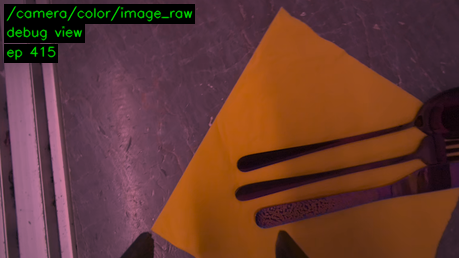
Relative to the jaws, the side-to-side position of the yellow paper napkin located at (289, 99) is 7 cm right.
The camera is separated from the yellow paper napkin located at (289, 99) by 17 cm.
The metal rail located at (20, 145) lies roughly 17 cm from the fingertips.
